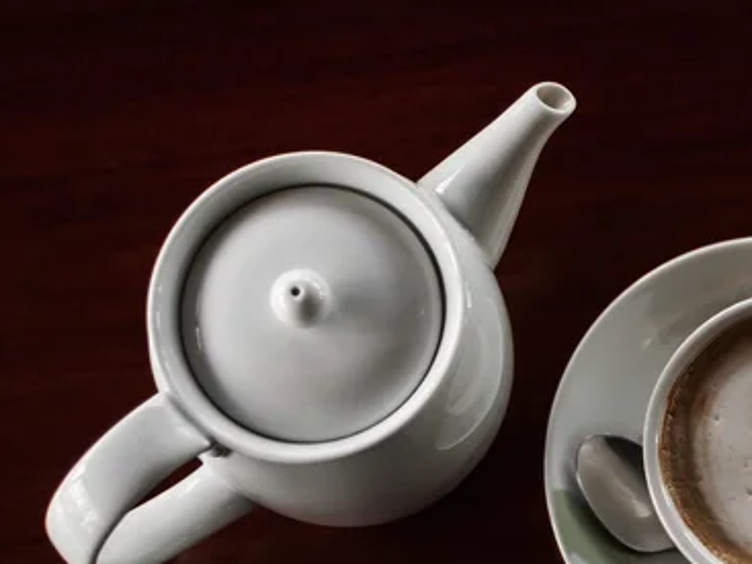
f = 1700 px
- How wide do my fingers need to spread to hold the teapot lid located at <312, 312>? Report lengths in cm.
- 7.3cm
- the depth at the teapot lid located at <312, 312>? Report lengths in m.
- 0.455m
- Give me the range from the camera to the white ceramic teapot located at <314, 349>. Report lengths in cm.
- 46.4cm
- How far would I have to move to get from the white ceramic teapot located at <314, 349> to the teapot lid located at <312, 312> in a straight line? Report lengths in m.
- 0.013m
